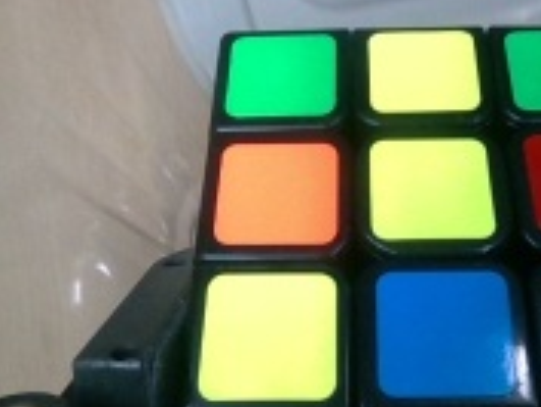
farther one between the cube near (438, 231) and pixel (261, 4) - pixel (261, 4)
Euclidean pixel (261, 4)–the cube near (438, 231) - 16 cm
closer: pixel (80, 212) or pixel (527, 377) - pixel (527, 377)
